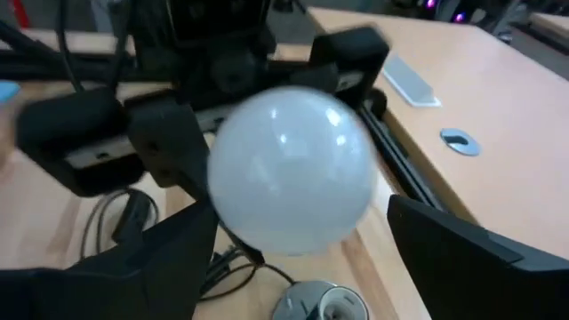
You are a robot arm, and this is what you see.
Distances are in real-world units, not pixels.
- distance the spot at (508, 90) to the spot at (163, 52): 90.0 cm
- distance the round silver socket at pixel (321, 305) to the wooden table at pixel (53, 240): 27.5 cm
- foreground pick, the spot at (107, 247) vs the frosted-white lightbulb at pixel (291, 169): The frosted-white lightbulb at pixel (291, 169)
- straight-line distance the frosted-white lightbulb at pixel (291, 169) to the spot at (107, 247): 28.8 cm
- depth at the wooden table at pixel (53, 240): 29.3 cm
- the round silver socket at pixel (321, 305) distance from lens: 21.7 cm
